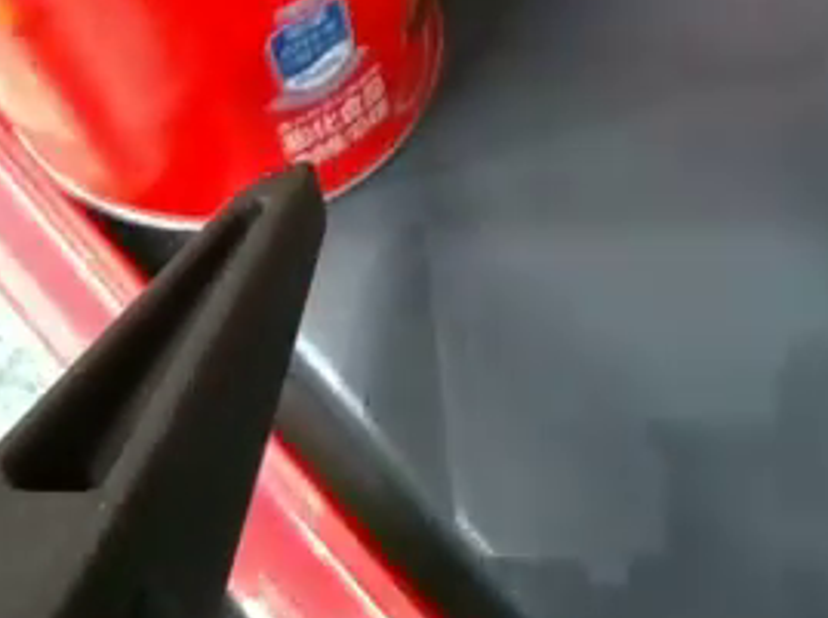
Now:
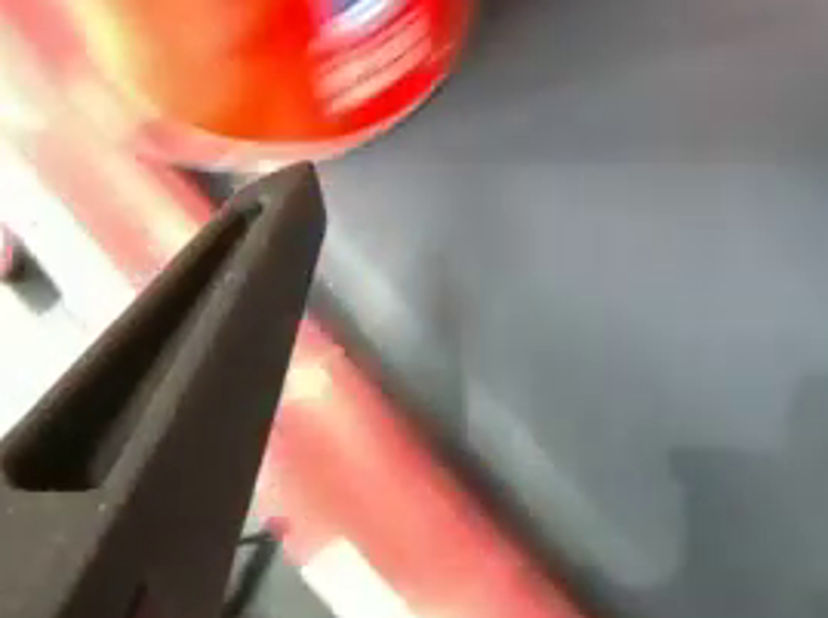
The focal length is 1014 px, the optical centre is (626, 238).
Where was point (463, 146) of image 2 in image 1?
[433, 186]
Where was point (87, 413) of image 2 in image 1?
on the gripper
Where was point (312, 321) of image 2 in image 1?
hidden
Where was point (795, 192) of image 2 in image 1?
[786, 229]
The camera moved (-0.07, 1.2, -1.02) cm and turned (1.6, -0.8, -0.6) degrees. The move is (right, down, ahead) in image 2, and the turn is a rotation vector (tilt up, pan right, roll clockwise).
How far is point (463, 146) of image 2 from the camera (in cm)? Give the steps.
Same point in image 1: (433, 186)
Lens distortion: small
Without the rotation = (433, 186) rotated by (-1.6, 0.8, 0.6) degrees = (448, 213)
Parallax in y = 213 − 146 = 67 px
Pixels from centre = 213 − 238 = -25 px
Depth = (focal length × move down − pixels from centre × move ahead) ÷ parallax = (1014 × 1.2 − (-25) × (-1.02)) ÷ 67 = (1216.8 − 25.5) ÷ 67 = 1191.3 ÷ 67 = 17.8 cm
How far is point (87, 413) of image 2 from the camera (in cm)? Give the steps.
Same point in image 1: it moves with the camera, so can't triangulate
Estimated depth ≈ 8.4 cm
